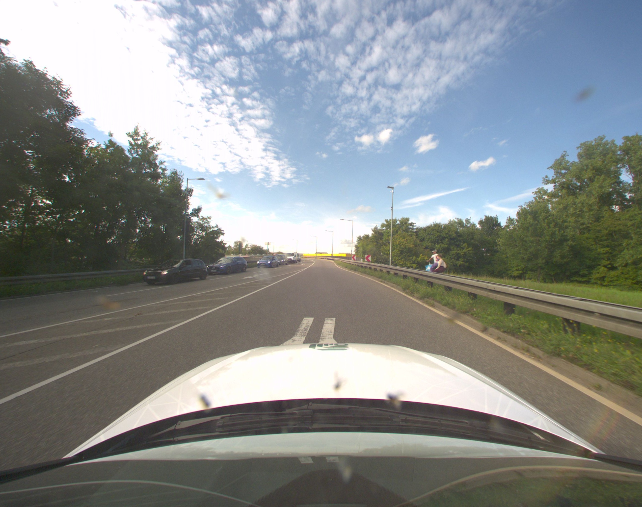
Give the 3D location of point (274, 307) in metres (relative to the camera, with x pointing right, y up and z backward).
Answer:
(-1.48, -1.57, -6.94)

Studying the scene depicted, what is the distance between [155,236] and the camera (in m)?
21.2

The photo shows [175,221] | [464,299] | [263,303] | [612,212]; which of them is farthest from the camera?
[612,212]

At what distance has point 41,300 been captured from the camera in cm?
883

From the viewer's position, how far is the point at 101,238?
1940 centimetres

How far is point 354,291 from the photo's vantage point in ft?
32.2

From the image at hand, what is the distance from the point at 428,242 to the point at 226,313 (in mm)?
40681

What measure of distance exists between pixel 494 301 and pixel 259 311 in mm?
6218

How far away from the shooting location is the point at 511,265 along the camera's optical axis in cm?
4428

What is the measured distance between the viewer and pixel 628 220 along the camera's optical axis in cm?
3432

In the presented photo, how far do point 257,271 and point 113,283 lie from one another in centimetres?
1095

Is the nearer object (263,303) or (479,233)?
(263,303)

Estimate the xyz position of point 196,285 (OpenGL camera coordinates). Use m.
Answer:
(-6.73, -1.70, -12.54)

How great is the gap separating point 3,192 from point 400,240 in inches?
1376

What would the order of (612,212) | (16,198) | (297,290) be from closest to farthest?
(297,290) < (16,198) < (612,212)

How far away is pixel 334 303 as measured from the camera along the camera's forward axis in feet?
24.0

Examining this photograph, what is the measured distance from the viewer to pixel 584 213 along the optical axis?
140 ft

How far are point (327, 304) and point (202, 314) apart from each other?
340 centimetres

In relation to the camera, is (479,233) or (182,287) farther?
(479,233)

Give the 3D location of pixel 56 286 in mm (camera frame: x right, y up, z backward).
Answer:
(-12079, -1512, -10803)

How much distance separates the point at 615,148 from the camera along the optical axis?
10.1 ft

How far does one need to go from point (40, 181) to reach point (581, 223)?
63.6 meters

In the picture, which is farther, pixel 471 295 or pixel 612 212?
pixel 612 212
